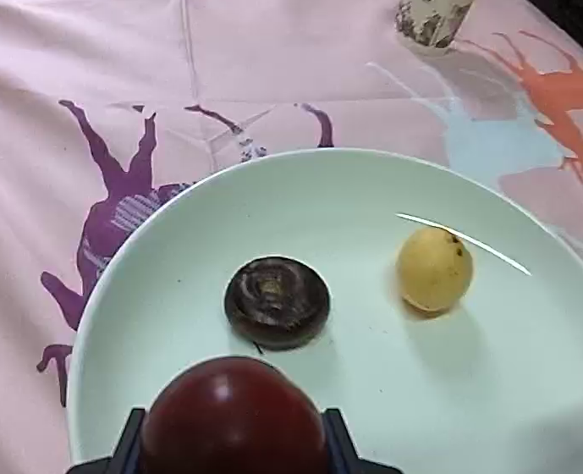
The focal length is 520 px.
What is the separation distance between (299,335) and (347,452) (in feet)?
0.372

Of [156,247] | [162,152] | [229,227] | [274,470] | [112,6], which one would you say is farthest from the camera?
[112,6]

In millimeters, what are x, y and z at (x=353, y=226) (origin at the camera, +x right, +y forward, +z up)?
(32, 265, 6)

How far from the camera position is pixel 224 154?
303 millimetres

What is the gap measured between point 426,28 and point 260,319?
1.049ft

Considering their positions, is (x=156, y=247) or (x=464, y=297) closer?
(x=156, y=247)

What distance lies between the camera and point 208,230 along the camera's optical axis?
0.773 feet

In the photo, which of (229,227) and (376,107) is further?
(376,107)

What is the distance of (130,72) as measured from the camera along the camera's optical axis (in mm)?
359

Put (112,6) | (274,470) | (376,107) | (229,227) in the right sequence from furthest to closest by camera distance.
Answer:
1. (112,6)
2. (376,107)
3. (229,227)
4. (274,470)

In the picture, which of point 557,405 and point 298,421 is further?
point 557,405

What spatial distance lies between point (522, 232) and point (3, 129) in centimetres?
32.3

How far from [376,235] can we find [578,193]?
0.173 m

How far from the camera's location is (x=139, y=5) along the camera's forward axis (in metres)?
0.425

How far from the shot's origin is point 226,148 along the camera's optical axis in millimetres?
306

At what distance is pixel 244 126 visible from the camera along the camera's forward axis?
0.322 m

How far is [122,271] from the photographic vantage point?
20.2 cm

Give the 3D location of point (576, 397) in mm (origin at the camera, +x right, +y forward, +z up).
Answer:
(143, 221, -74)

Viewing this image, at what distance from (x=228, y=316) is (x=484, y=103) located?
11.10 inches

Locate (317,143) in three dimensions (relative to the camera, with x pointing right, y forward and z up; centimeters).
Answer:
(1.7, 32.2, 5.8)

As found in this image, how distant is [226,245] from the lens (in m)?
0.240

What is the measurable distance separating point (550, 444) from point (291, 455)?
0.174 m

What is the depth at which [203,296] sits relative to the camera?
0.740 feet
